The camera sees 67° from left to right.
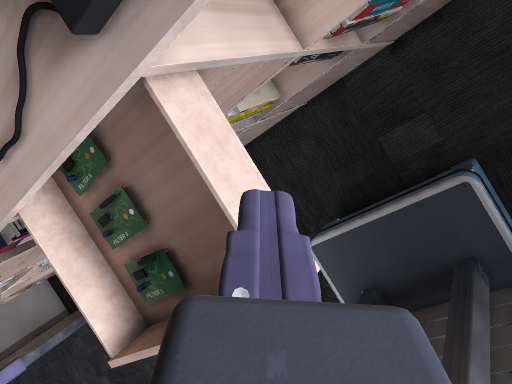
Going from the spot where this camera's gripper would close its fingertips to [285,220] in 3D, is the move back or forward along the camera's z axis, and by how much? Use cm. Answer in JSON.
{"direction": "back", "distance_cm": 2.9}

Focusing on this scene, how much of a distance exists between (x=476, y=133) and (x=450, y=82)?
0.169 m

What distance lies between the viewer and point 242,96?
648mm

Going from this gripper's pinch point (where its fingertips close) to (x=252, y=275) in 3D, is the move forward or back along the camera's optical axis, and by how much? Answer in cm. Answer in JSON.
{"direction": "back", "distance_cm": 6.2}

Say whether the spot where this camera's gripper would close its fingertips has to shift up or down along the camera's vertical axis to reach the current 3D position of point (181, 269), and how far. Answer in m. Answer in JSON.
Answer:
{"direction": "down", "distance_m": 0.093}

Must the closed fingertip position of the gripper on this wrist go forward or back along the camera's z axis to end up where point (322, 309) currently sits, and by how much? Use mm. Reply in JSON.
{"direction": "back", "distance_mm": 120}

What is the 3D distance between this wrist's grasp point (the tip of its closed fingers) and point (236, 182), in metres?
0.198

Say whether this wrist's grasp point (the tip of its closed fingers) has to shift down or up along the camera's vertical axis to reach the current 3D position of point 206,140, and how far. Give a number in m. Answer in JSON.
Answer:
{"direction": "up", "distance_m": 0.054}

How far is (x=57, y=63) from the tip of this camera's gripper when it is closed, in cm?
28.2

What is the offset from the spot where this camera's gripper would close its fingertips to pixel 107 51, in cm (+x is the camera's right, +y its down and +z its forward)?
(-12.4, -12.0, 14.6)

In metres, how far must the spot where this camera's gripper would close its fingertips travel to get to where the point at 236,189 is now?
0.193

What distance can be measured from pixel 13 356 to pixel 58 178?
2062mm

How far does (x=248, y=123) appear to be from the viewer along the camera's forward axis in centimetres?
103.3

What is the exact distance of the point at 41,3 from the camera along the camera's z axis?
31.8 centimetres

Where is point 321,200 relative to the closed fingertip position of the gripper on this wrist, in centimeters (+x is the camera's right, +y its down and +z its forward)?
(24.3, 2.5, 130.6)

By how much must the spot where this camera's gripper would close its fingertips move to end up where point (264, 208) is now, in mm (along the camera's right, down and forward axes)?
(-1, -1, -20)

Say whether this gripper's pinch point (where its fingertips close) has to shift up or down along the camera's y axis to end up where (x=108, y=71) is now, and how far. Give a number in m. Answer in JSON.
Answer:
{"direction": "up", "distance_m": 0.106}

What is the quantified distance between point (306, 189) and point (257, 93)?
2.068ft

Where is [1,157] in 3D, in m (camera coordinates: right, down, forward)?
(-0.286, -0.039, 0.438)

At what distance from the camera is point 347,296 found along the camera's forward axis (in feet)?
4.262
